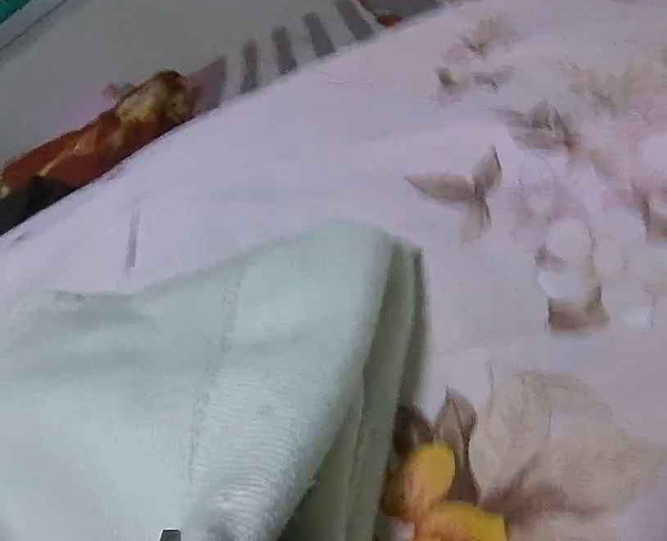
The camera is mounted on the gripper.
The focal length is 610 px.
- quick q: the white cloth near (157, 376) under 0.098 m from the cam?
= No
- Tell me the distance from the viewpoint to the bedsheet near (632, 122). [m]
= 0.262
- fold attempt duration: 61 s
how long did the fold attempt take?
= 61 s
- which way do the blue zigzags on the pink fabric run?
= There are no blue zigzags on the pink fabric; it's printed with flowers and leaves.
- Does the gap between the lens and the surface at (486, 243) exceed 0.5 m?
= No
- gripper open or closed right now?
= Can't tell, the jaws aren't clearly visible.
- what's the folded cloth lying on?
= It's lying on a pink sheet with a floral print.
